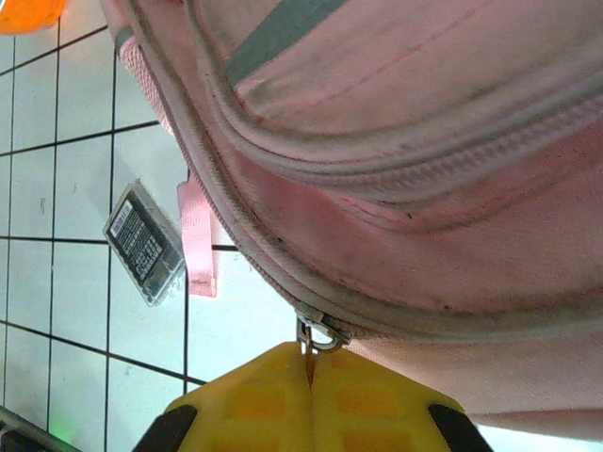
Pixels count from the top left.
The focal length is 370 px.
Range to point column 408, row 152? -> approximately 8.5cm
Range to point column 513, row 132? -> approximately 7.8cm
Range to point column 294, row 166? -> approximately 10.0cm
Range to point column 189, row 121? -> approximately 11.5cm
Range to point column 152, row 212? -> approximately 30.2cm
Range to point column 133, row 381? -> approximately 31.1cm
